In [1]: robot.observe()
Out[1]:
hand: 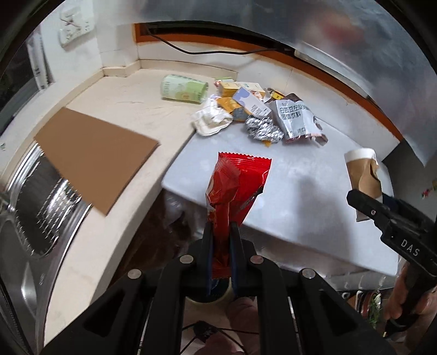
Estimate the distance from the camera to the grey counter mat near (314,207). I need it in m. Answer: ~0.275 m
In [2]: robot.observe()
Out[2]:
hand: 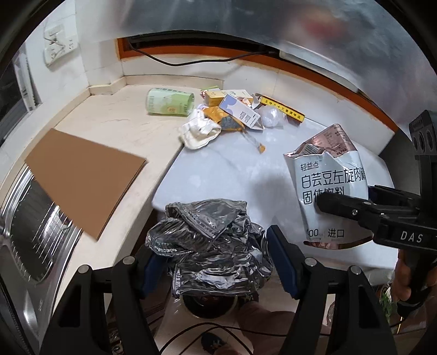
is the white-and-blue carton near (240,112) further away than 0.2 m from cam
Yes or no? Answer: yes
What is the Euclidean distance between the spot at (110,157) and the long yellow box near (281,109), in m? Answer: ~0.412 m
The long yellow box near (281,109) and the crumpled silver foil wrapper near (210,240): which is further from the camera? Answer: the long yellow box
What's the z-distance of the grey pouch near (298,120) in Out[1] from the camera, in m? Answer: ~0.302 m
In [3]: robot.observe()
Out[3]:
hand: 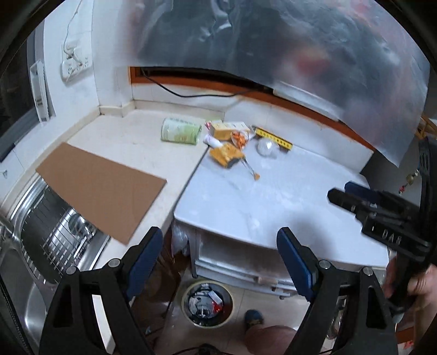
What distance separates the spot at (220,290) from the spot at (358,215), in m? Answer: ~0.780 m
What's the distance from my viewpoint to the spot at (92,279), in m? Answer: ~0.055 m
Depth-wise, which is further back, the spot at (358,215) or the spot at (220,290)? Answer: the spot at (220,290)
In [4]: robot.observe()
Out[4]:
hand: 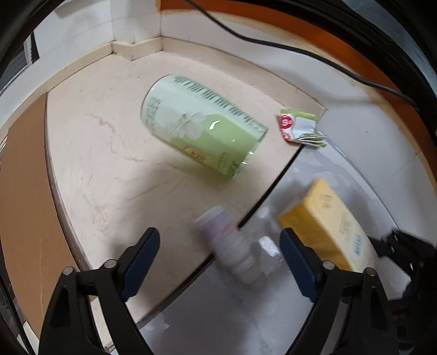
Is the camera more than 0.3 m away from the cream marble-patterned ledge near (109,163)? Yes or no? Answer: no
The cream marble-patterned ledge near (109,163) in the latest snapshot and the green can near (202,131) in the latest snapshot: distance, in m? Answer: ~0.110 m
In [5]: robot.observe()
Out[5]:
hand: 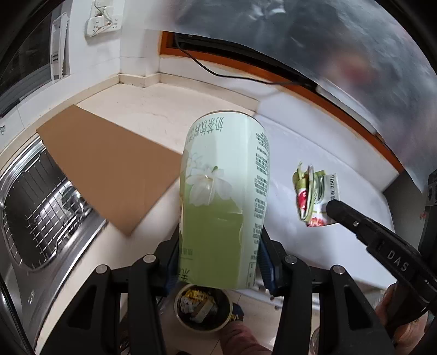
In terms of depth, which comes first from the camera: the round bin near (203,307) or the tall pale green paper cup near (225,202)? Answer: the tall pale green paper cup
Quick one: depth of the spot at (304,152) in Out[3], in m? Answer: ~0.533 m
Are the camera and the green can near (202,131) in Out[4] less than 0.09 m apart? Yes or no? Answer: no
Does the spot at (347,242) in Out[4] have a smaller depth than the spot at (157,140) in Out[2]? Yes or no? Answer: yes
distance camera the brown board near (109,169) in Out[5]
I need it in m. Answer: ~0.242 m
